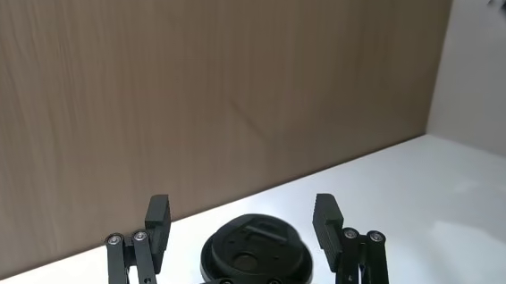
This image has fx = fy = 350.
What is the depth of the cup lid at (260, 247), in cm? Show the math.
Actual size: about 8.3 cm
Endpoints: (204, 246), (308, 249)
Apparent size = sqrt((308 - 204)^2 + (249 - 246)^2) = 104 px
Depth = focal length * actual size / apparent size = 350 * 8.3 / 104 = 27.9 cm
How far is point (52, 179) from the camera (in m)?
0.381
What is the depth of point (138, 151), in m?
0.427
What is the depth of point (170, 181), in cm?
46.7
